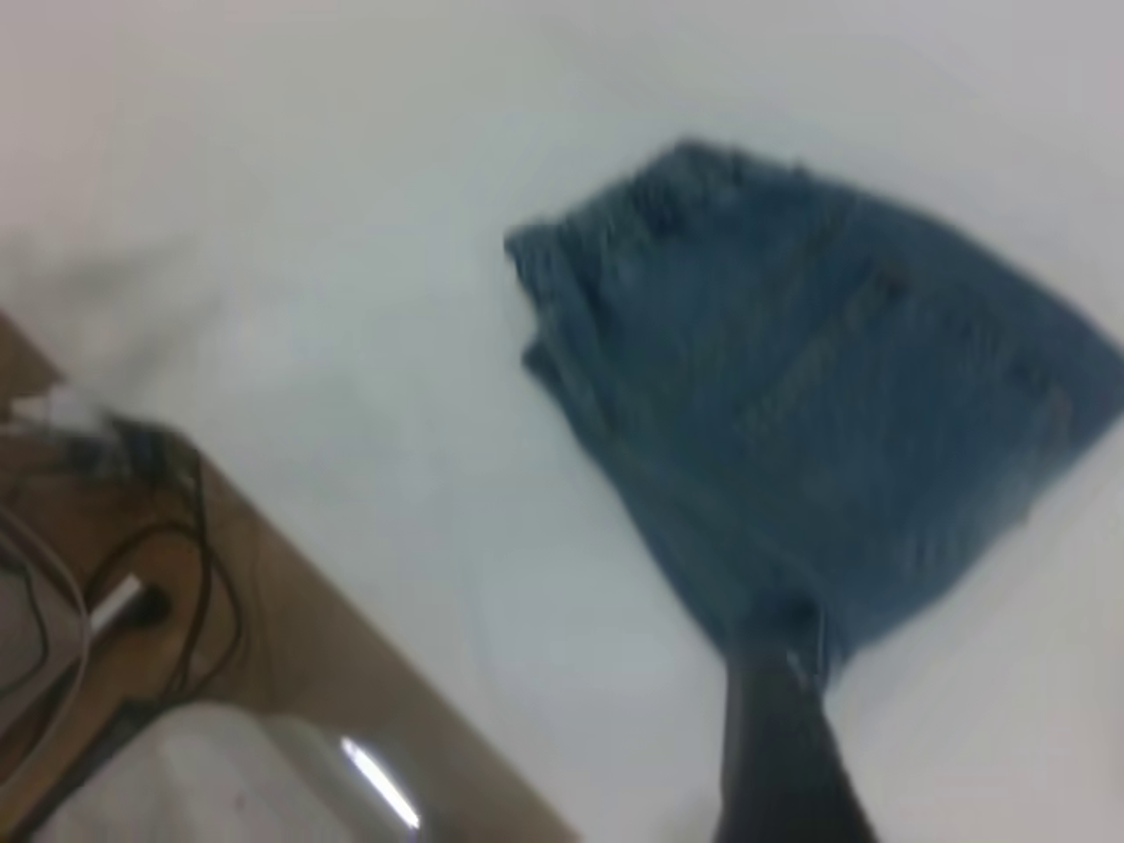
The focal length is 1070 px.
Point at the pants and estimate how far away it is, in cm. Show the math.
Location: (826, 389)
Endpoints: (663, 153), (968, 566)
Size in pixels = √((968 - 663)² + (566 - 153)²) = 513 px
Physical size ≈ 27.2 cm
Distance from the camera = focal length × physical size / size in pixels = 1070 × 27.2 / 513 = 56.7 cm
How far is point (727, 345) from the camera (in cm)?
55.4
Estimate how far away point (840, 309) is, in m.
0.547
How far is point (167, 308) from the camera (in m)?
0.617
